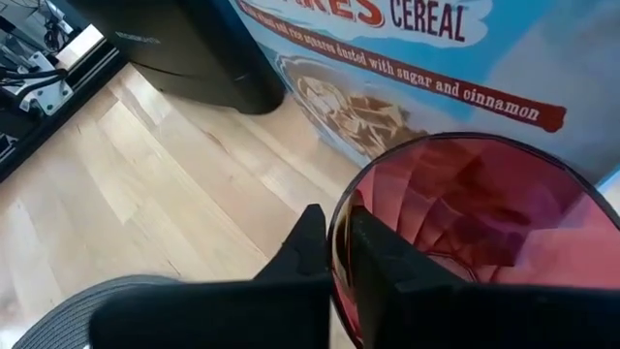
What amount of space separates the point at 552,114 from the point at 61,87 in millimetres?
614

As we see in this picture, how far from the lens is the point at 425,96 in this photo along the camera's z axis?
0.405 ft

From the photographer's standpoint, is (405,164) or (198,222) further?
(198,222)

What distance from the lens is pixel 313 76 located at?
0.179 metres

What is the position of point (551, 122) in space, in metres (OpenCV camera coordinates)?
(0.075, -0.016, 0.095)

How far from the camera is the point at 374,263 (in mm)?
67

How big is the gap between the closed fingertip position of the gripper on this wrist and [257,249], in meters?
0.203

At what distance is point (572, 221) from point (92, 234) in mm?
438

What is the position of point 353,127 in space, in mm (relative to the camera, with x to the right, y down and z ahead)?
(28, -29, 202)

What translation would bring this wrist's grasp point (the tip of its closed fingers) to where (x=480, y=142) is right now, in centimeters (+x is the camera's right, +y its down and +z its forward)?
(5.7, -3.1, 1.4)

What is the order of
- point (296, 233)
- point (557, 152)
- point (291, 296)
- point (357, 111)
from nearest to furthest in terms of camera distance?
point (291, 296), point (296, 233), point (557, 152), point (357, 111)

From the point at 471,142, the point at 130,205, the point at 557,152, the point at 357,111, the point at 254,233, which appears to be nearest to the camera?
the point at 557,152

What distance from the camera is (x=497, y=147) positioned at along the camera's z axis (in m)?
0.120

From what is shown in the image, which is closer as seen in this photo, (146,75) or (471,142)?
(471,142)

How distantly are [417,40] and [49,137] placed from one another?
1.901ft

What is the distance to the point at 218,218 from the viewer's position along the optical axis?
32.3 cm

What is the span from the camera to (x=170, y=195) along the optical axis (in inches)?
14.05

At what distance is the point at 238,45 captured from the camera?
0.289 m

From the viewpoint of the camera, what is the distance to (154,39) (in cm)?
31.0

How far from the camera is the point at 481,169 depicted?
0.430ft

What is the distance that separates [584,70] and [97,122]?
543 mm

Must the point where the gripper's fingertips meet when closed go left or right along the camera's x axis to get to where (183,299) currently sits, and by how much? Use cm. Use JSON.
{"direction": "left", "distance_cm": 2.5}

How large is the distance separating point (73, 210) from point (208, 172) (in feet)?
0.646

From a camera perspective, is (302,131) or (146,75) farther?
(146,75)

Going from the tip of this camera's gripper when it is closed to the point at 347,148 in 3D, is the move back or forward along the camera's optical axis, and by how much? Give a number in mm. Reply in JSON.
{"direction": "forward", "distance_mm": 151}

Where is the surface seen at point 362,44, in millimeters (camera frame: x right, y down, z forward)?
(21, -50, 122)

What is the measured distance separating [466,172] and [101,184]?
0.427m
